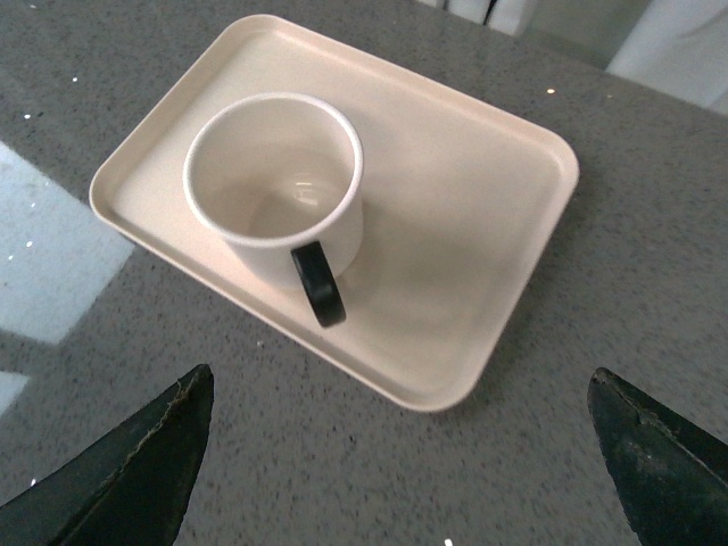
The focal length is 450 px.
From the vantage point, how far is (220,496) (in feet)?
0.85

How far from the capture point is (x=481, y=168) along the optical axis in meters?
0.33

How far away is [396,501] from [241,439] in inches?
3.85

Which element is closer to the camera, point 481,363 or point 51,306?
point 481,363

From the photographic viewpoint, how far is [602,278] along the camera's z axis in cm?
30.1

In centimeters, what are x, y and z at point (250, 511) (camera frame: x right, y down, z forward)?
(-6.5, 13.3, 25.7)

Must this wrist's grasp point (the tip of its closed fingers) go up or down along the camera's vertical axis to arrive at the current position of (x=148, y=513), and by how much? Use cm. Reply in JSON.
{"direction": "down", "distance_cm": 1.7}

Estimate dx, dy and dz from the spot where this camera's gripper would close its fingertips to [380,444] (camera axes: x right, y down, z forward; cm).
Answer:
(0.2, 7.6, 16.7)

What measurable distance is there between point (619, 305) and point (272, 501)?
0.25 m

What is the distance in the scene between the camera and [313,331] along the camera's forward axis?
29.1 cm

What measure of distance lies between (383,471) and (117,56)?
0.41 meters

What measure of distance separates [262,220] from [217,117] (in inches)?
3.46

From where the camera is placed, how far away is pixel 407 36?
0.39 m

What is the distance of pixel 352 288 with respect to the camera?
303 millimetres

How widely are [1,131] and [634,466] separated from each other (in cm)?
47.4

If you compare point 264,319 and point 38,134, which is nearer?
point 264,319

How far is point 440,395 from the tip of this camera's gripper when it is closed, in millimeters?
183

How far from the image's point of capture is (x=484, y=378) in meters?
0.28

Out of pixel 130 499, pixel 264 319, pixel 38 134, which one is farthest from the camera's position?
pixel 38 134

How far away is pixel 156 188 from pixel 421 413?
0.25 meters

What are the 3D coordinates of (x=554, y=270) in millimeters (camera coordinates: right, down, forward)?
(128, -6, 305)

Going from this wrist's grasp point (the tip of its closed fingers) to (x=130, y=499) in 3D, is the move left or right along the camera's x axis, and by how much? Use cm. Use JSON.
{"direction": "left", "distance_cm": 4.4}

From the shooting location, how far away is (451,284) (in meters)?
0.30

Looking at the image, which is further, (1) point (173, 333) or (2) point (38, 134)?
(2) point (38, 134)

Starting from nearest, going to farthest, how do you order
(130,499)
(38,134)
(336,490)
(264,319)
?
1. (130,499)
2. (336,490)
3. (264,319)
4. (38,134)

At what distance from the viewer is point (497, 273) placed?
30.3 cm

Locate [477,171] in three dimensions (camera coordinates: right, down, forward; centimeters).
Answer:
(8.3, -7.9, 33.3)
